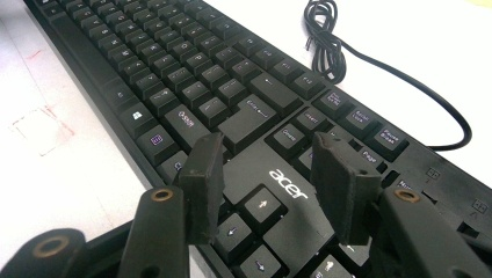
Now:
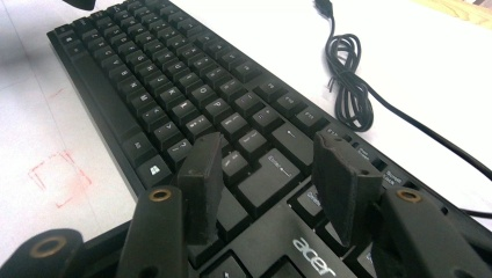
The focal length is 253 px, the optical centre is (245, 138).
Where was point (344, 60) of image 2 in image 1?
[321, 24]
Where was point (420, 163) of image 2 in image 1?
[389, 111]
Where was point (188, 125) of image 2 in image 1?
[169, 76]
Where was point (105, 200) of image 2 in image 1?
[88, 149]
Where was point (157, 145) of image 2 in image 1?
[139, 95]
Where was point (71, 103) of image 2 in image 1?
[51, 63]
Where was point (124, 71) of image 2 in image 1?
[105, 30]
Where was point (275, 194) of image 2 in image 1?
[253, 132]
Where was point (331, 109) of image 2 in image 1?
[307, 64]
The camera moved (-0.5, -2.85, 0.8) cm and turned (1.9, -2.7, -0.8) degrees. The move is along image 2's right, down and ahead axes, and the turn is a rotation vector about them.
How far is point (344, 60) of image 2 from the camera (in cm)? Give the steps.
Same point in image 1: (321, 24)
Lens distortion: small
Corrected for the turn = (321, 24) rotated by (-1.9, 2.7, 0.8) degrees = (335, 33)
Parallax in y = 33 − 60 = -27 px
Pixels from centre = 33 − 138 = -105 px
Depth = (focal length × move down − pixels from centre × move ahead) / parallax = (253 × (-2.85) − (-105) × 0.8) / (-27) = (-721.05 − (-84)) / (-27) = -637.05 / (-27) = 23.6 cm
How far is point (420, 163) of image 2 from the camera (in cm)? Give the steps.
Same point in image 1: (389, 111)
Lens distortion: small
Corrected for the turn = (389, 111) rotated by (-1.9, 2.7, 0.8) degrees = (405, 121)
Parallax in y = 121 − 163 = -42 px
Pixels from centre = 121 − 138 = -17 px
Depth = (focal length × move down − pixels from centre × move ahead) / parallax = (253 × (-2.85) − (-17) × 0.8) / (-42) = (-721.05 − (-13.6)) / (-42) = -707.45 / (-42) = 16.8 cm
